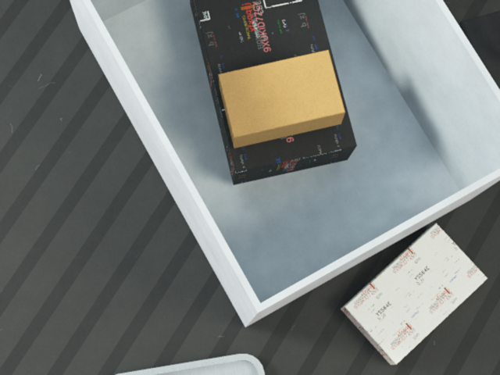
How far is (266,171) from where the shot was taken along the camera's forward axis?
1004 millimetres

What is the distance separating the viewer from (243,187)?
3.397 ft

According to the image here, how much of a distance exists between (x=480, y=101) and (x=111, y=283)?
443 millimetres

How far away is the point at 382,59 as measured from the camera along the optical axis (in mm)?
1068

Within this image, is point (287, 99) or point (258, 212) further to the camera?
point (258, 212)

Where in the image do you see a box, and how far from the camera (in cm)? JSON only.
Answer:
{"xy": [413, 294], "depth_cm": 99.2}

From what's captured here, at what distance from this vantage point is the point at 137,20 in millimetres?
1071

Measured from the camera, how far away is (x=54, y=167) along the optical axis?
103.1 cm

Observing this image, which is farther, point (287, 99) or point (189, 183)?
point (287, 99)

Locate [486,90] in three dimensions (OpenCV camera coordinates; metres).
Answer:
(0.224, -0.092, 0.858)

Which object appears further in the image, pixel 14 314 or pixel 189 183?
pixel 14 314

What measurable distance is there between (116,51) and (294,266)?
332 mm

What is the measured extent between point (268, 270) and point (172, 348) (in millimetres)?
137

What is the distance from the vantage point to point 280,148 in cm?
97.8

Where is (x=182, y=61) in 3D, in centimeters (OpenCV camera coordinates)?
(-7.9, -14.8, 106.3)

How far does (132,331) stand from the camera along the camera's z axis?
99.8cm

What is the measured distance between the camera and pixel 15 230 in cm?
101.4
